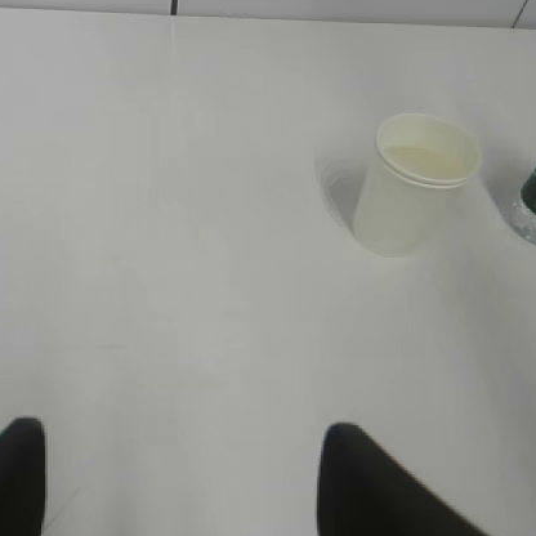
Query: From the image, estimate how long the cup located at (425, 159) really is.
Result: Somewhere around 9.9 centimetres.
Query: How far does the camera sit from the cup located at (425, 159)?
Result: 45.8 centimetres.
